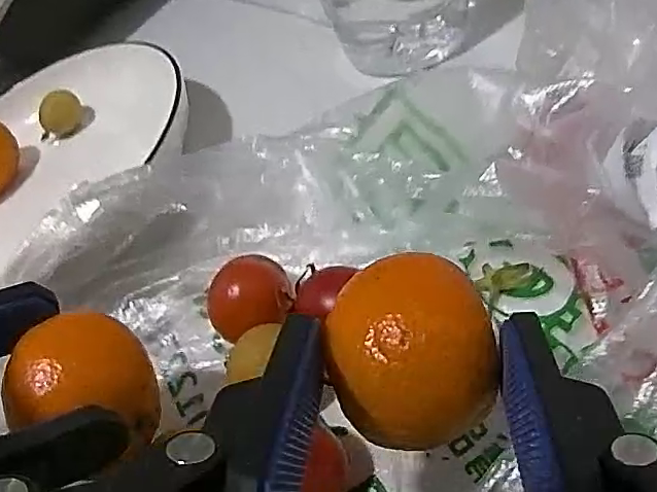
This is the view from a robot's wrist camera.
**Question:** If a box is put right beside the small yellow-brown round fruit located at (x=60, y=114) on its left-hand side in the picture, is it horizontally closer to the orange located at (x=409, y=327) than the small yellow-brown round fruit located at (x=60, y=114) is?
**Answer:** no

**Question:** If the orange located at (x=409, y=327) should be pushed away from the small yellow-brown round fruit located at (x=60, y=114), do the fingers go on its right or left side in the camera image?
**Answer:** left

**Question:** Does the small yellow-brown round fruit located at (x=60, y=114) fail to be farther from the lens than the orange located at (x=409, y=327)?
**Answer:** no

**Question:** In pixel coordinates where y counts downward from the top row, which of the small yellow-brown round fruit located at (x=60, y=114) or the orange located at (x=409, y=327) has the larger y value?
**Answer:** the orange

